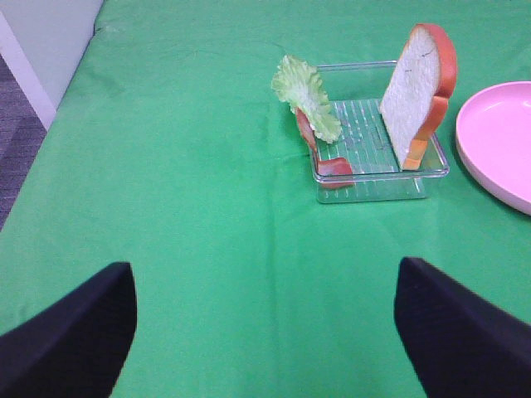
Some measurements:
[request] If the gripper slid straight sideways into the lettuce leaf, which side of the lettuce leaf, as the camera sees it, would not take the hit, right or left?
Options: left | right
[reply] right
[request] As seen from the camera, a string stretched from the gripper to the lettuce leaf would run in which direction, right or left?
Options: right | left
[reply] right
